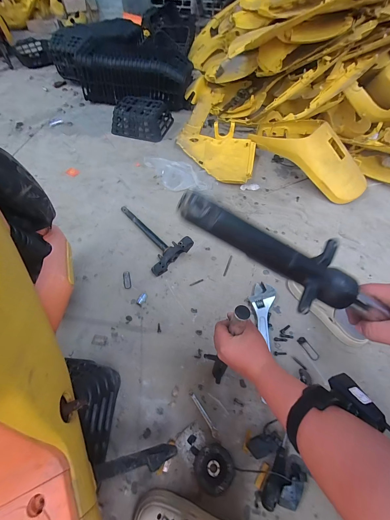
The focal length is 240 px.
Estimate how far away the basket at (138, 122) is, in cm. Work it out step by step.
Opposite edges: (112, 120), (173, 120)
Real size across the line of sight: about 35.0 cm
Apparent size = 173 - 112 = 61 px
Depth = focal length * real size / apparent size = 240 * 35.0 / 61 = 137.7 cm
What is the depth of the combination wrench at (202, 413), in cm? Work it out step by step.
Opposite edges: (192, 392), (217, 438)
Real size across the line of sight: about 13.2 cm
Apparent size = sqrt((217 - 192)^2 + (438 - 392)^2) = 52 px
Depth = focal length * real size / apparent size = 240 * 13.2 / 52 = 60.9 cm
